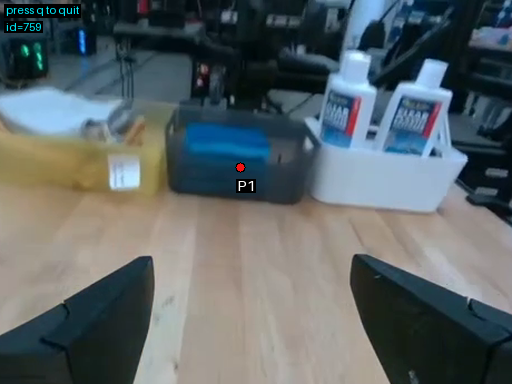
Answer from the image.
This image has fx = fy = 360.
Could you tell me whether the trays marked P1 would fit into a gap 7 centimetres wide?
No.
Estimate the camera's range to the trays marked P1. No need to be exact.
Approx. 45 centimetres.
